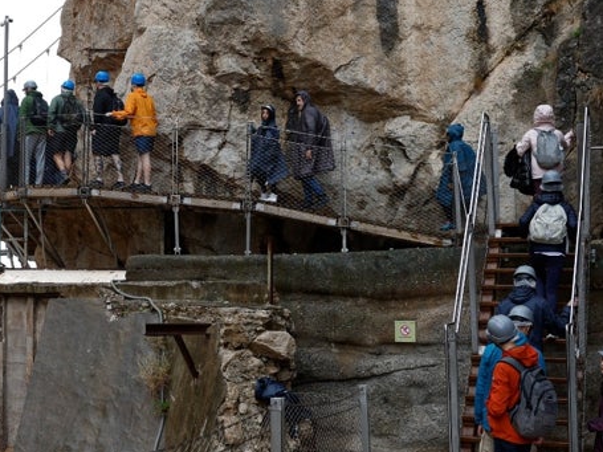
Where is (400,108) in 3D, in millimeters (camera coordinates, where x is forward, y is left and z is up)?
(17921, -1698, 2018)

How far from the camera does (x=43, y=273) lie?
51.6 feet

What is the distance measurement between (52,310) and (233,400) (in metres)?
3.50

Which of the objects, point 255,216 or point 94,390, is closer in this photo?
point 94,390

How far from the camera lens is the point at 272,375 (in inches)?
451

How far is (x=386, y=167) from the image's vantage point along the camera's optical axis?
704 inches

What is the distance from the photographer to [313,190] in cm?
1593

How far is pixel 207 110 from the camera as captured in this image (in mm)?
18040

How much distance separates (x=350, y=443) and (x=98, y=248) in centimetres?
858

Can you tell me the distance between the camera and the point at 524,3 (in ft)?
57.1

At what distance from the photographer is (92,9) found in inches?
804

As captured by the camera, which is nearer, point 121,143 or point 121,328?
point 121,328

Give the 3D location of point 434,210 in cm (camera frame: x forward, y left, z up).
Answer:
(1668, -211, 25)

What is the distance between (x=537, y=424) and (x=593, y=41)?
10071mm

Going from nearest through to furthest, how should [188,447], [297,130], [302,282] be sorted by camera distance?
[188,447] < [302,282] < [297,130]

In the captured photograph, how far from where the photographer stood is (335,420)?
12.0 meters

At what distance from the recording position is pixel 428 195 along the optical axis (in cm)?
1738

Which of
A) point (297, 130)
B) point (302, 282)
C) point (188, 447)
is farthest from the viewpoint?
point (297, 130)

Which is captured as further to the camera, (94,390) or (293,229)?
(293,229)

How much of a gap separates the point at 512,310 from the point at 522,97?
9.63 meters

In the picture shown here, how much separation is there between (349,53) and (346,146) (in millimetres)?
1623

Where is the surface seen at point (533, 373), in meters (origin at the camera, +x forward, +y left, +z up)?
(7.56, -1.67, -1.06)

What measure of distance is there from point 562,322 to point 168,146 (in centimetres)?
899
